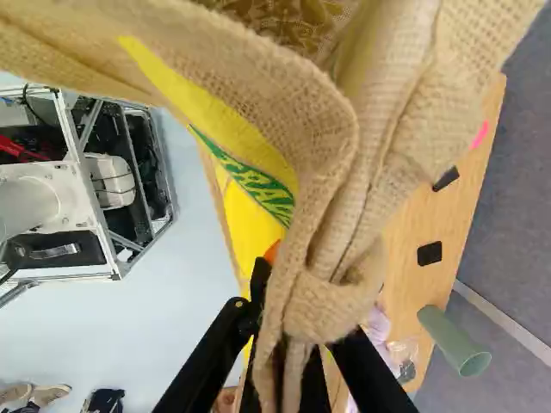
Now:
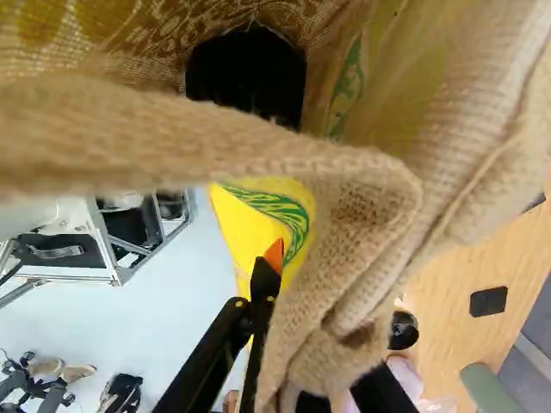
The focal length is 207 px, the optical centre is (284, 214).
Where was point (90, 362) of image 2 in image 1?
[64, 381]
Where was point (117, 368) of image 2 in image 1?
[95, 384]
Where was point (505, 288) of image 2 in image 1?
[440, 242]
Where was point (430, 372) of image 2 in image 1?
[395, 316]
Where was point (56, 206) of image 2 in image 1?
[58, 203]
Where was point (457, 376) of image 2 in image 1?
[415, 317]
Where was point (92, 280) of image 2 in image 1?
[89, 277]
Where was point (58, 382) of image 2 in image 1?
[28, 407]
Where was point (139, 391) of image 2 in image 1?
[121, 404]
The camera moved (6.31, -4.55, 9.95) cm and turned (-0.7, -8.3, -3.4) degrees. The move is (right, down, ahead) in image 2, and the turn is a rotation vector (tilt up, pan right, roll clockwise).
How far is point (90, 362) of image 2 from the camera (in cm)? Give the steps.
Same point in image 1: (64, 381)
Lens distortion: too large to triangulate
Depth by eye ≈ 152.4 cm
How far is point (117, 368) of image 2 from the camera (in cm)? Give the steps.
Same point in image 1: (95, 384)
Lens distortion: too large to triangulate
Depth by eye ≈ 153.5 cm
